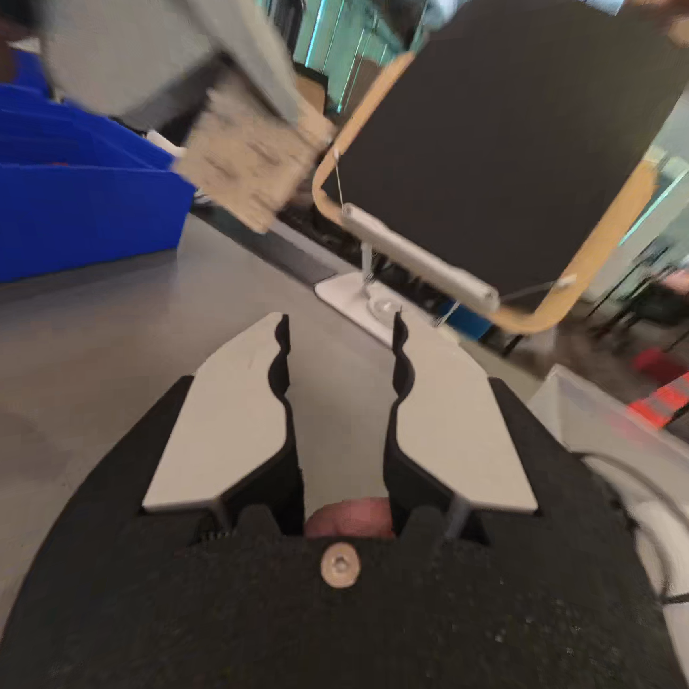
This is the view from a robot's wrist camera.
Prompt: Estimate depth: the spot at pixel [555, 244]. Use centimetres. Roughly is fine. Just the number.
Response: 34

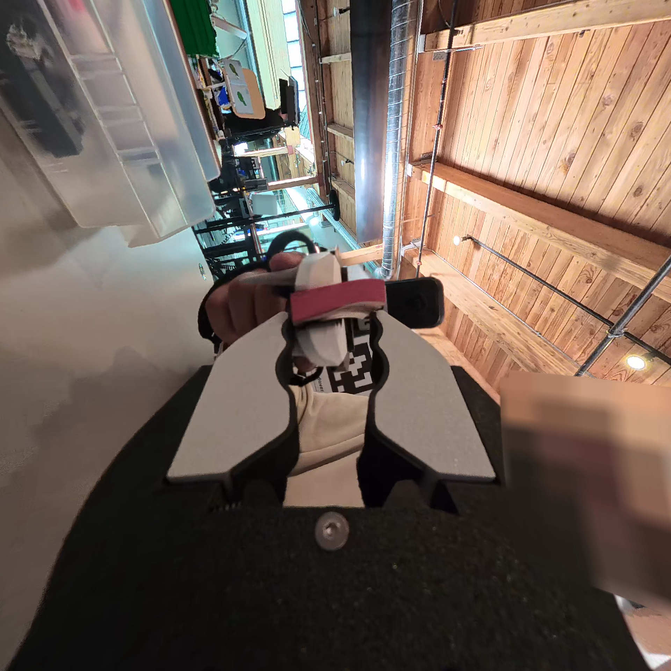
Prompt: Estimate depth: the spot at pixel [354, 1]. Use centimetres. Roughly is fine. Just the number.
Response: 298

